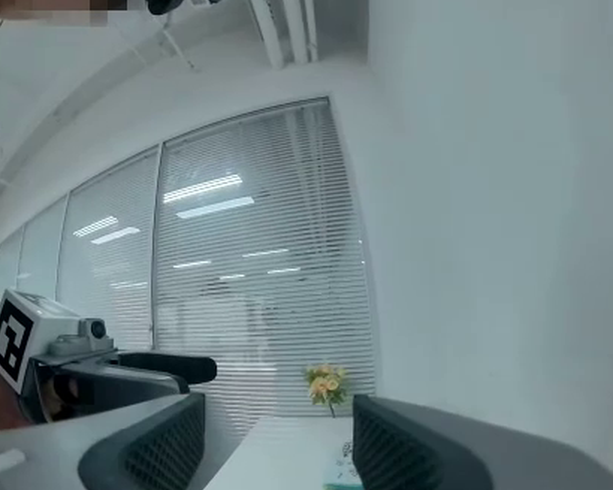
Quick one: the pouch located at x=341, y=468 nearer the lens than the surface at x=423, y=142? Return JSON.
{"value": true}
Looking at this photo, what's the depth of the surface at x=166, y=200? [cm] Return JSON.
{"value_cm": 123.5}
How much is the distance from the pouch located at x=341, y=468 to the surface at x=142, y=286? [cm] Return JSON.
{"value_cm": 129.9}
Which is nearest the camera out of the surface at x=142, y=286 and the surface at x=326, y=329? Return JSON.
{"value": "surface at x=326, y=329"}
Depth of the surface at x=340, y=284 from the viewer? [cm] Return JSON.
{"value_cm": 98.2}
